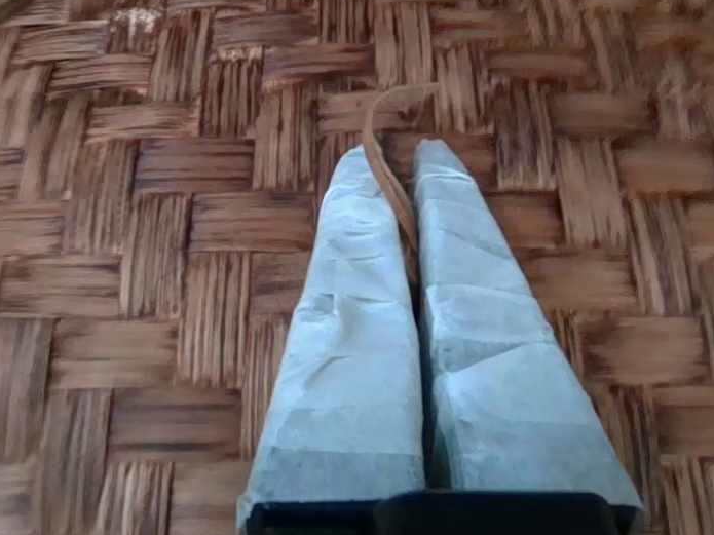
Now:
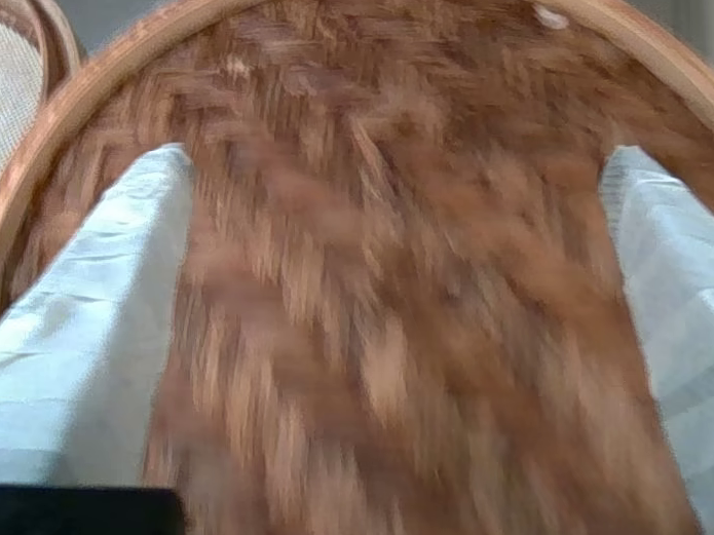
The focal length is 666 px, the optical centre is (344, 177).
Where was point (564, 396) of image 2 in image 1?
out of view
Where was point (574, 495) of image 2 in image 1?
out of view
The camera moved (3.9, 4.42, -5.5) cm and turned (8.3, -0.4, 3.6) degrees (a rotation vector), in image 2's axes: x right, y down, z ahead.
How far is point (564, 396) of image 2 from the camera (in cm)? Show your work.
In image 1: out of view, so can't triangulate
Depth by eye ≈ 19.6 cm
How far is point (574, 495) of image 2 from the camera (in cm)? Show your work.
In image 1: out of view, so can't triangulate
Depth by eye ≈ 18.5 cm
